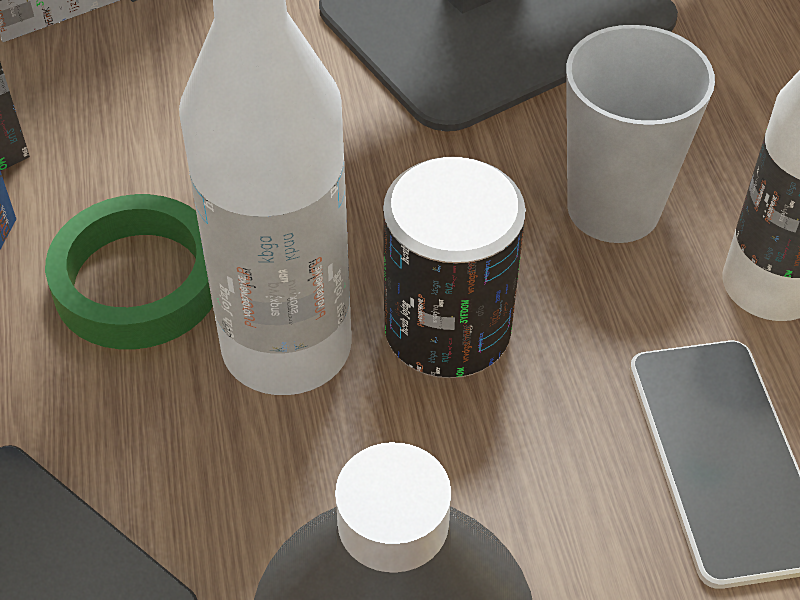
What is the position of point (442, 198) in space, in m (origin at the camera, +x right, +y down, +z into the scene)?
(0.022, -0.053, 0.674)

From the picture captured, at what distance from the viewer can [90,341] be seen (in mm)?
751

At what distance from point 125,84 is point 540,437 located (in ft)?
1.278

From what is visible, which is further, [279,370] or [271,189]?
[279,370]

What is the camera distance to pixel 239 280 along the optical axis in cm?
65.5

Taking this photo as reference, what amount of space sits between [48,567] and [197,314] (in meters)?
0.173

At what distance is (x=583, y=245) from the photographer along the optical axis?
80.0 centimetres

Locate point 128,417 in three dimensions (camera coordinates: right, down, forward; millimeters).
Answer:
(-151, 65, 720)

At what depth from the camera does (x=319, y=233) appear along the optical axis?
0.637 meters

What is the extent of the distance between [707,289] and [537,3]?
27.0cm

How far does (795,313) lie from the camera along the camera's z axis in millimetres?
759

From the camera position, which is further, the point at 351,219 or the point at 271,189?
the point at 351,219

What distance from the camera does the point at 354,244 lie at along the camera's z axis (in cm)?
80.0

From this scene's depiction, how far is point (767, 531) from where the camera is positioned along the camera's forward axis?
0.668 metres

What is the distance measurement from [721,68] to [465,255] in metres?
0.343

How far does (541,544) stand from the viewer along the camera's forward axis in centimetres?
67.2

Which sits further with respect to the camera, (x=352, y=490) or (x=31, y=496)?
(x=31, y=496)

